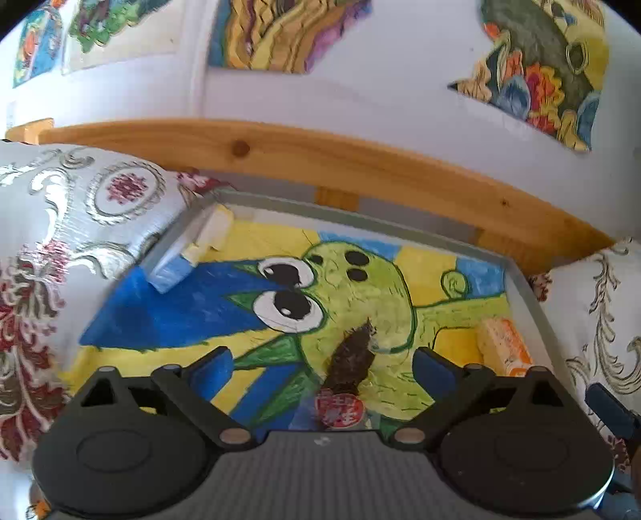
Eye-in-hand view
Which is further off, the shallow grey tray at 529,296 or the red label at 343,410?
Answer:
shallow grey tray
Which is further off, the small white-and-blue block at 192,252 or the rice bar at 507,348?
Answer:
small white-and-blue block
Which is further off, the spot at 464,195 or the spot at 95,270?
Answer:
spot at 464,195
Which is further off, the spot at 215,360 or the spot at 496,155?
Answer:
spot at 496,155
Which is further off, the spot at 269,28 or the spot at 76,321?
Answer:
spot at 269,28
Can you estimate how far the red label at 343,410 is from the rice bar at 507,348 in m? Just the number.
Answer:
0.139
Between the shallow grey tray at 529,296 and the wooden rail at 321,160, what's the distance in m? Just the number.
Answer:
0.258
